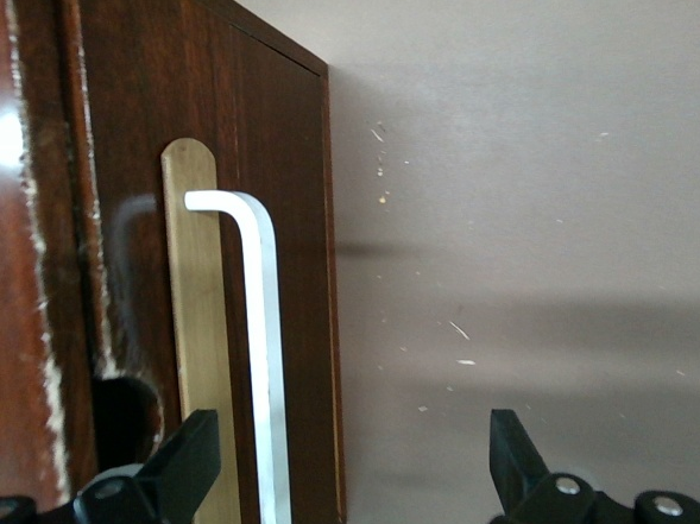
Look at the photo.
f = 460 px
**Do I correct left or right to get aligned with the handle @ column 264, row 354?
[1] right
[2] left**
2

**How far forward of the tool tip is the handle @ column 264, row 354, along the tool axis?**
0.5 inches

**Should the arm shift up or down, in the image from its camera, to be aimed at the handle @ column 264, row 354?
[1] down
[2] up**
2

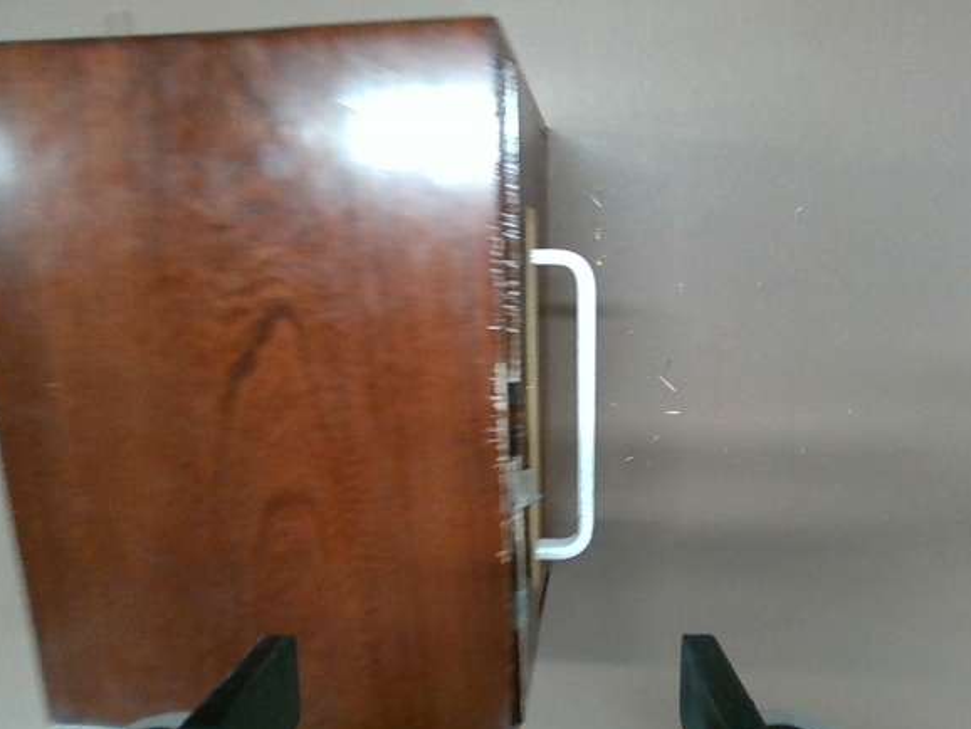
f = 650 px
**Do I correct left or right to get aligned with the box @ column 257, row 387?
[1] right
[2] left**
2

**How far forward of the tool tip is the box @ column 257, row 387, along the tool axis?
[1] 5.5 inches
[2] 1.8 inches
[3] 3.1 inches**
1

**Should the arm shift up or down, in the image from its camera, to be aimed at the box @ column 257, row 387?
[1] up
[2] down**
1

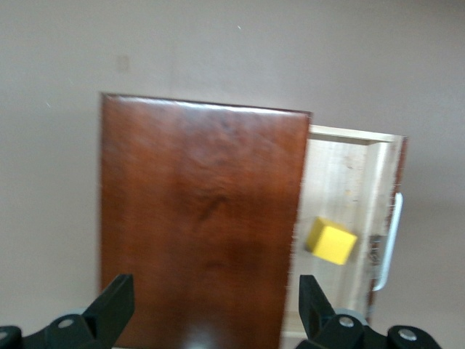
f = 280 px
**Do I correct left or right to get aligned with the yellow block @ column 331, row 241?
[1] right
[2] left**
1

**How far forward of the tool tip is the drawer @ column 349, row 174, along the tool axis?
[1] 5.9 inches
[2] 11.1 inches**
2

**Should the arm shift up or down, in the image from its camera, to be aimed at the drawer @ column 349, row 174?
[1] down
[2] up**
2

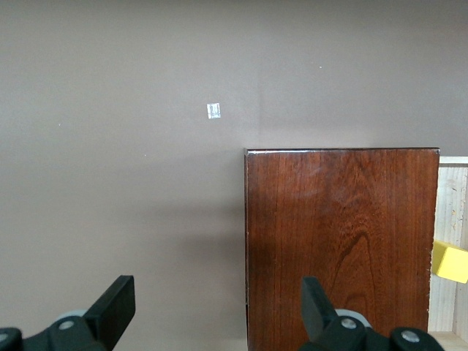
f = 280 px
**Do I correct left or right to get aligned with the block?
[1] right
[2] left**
1

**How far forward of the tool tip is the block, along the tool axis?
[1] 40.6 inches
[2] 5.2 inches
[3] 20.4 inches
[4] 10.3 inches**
4

